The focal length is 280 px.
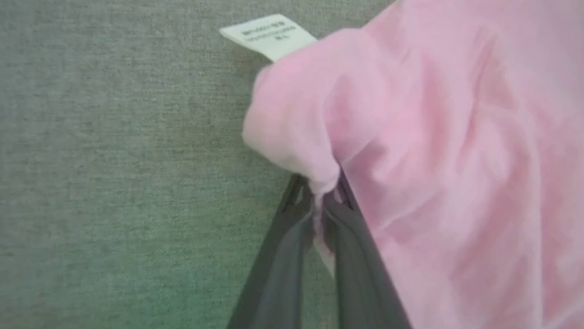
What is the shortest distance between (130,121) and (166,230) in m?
0.040

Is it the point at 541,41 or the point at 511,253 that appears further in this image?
the point at 541,41

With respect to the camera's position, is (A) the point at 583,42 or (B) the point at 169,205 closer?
(B) the point at 169,205

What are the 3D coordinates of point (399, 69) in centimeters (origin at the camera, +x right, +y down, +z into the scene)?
(4.5, -3.9, 11.3)

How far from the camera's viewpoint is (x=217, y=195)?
10.5 centimetres

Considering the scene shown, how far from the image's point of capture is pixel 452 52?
12.1cm

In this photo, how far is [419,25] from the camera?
119 millimetres

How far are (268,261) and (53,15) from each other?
0.116 m

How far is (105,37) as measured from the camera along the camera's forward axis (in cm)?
10.3

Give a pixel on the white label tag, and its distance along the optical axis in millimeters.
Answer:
(268, 35), 109 millimeters

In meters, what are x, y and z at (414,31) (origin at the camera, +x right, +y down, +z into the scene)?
(0.053, -0.058, 0.118)

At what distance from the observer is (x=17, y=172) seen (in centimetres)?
9.5

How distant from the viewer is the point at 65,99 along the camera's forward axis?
9.9 centimetres

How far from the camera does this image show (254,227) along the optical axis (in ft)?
0.350

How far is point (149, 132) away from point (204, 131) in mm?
19

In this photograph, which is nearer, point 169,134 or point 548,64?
point 169,134

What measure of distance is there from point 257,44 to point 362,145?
0.181 ft

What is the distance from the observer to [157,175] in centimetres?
10.2
